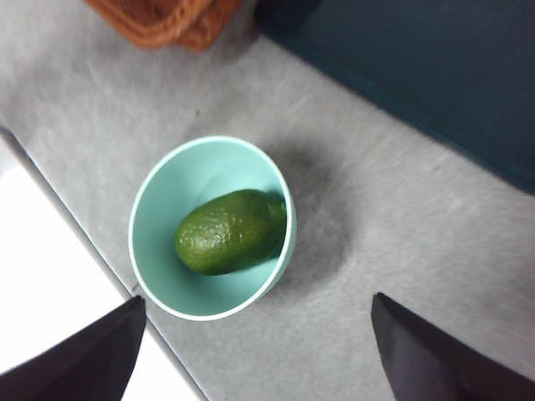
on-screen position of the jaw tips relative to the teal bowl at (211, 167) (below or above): below
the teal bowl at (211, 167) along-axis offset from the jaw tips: 18.1 cm
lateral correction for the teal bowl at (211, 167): left
